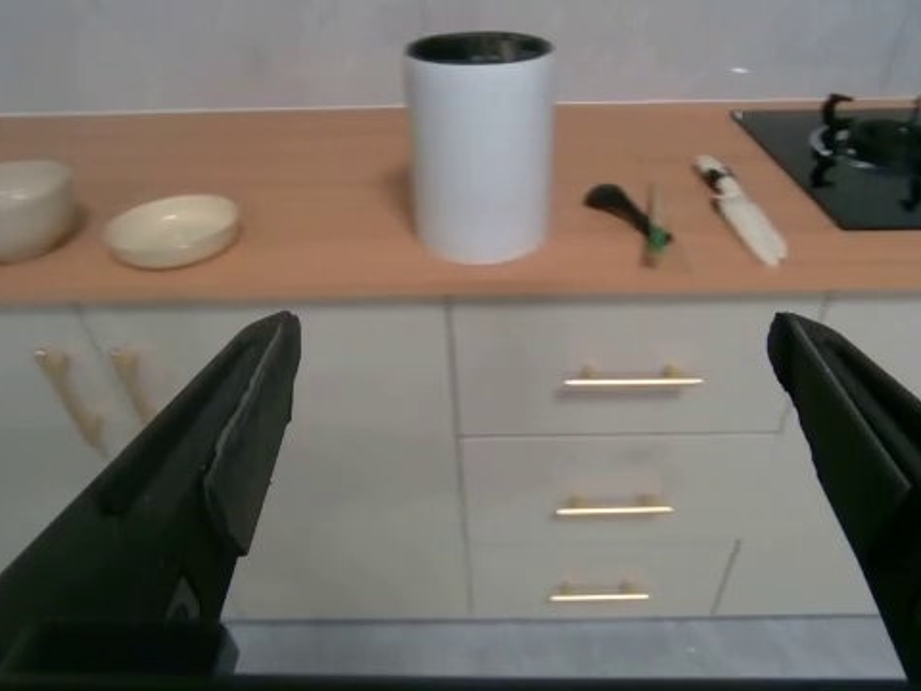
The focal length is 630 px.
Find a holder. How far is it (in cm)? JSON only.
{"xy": [480, 142], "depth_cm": 54.1}
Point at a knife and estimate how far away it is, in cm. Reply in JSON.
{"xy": [739, 208], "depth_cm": 68.3}
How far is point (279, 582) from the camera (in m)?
0.957
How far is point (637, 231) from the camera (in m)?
0.664
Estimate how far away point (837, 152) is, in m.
0.836
